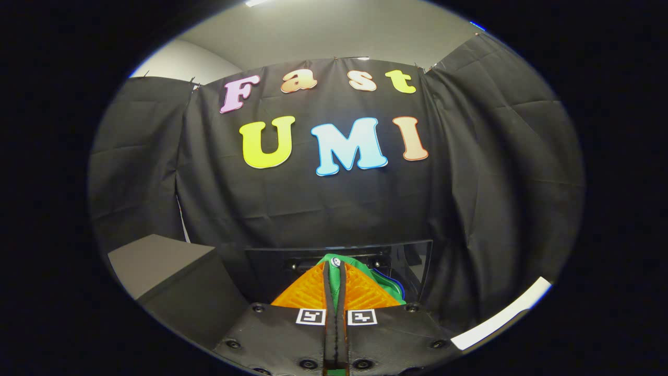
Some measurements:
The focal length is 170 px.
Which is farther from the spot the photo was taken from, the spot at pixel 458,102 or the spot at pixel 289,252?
the spot at pixel 458,102
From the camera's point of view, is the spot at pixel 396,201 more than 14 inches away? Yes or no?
yes
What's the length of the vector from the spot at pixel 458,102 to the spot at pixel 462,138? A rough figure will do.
approximately 11 inches
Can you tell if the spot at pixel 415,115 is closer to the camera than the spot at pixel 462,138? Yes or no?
no
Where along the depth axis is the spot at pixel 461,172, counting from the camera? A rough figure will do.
approximately 28 inches
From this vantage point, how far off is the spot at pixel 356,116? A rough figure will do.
approximately 32 inches
